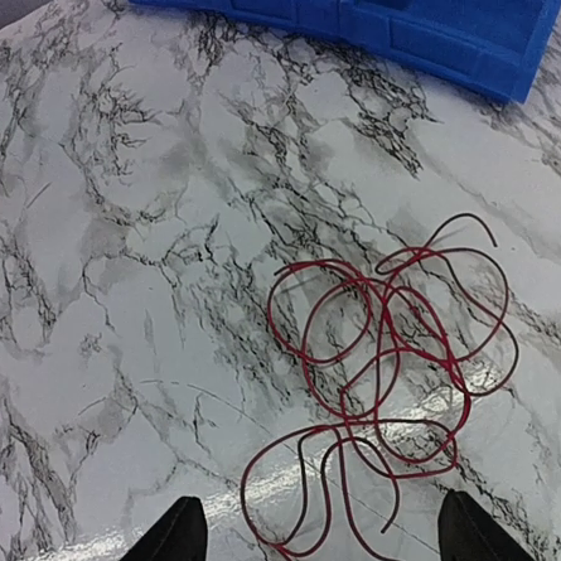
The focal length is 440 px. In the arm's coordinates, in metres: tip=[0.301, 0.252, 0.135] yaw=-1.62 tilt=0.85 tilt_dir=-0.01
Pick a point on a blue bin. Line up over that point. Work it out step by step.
Blue bin: at (483, 44)
Where the gripper would land: (333, 493)
Offset right in the picture ≈ 0.112 m
Offset up in the picture ≈ 0.267 m
Picture right, in the arm's axes = (cos(yaw), sin(yaw)) = (cos(-1.62), sin(-1.62)) = (-0.049, -0.999)
Picture up, in the arm's axes = (-sin(yaw), cos(yaw)) = (0.999, -0.049)
Move = offset right · picture right + offset up · picture up = 0.112 · (-0.049, -0.999) + 0.267 · (0.999, -0.049) = (0.261, -0.125) m
Goal = tip + move = (0.301, 0.252) + (0.261, -0.125) = (0.562, 0.127) m
Distance to move = √(0.261² + (-0.125)²) = 0.289 m
Already lined up (within 0.02 m)? 0.289 ≥ 0.02, so no
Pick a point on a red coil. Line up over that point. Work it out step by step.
Red coil: at (382, 289)
Where the gripper would land: (333, 493)
Offset right in the picture ≈ 0.031 m
Offset up in the picture ≈ 0.112 m
Picture right, in the arm's axes = (cos(yaw), sin(yaw)) = (cos(-1.62), sin(-1.62)) = (-0.049, -0.999)
Picture up, in the arm's axes = (-sin(yaw), cos(yaw)) = (0.999, -0.049)
Move = offset right · picture right + offset up · picture up = 0.031 · (-0.049, -0.999) + 0.112 · (0.999, -0.049) = (0.110, -0.036) m
Goal = tip + move = (0.301, 0.252) + (0.110, -0.036) = (0.411, 0.216) m
Distance to move = √(0.110² + (-0.036)²) = 0.116 m
Already lined up (within 0.02 m)? 0.116 ≥ 0.02, so no
